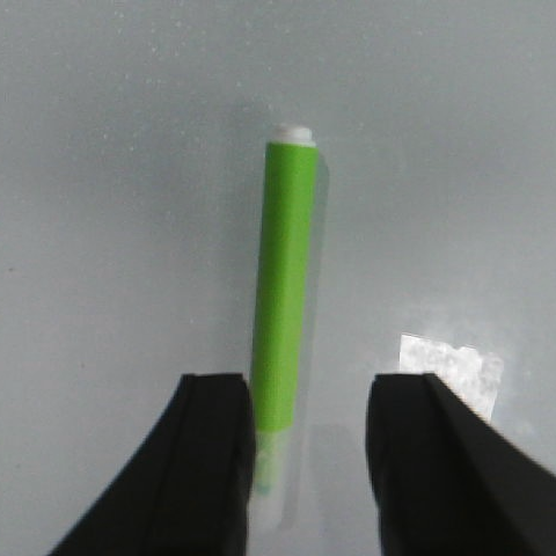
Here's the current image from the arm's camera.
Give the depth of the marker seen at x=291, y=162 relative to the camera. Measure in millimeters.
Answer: 170
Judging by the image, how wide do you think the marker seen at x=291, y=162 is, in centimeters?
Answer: 1.5
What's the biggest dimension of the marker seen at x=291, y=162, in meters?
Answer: 0.128
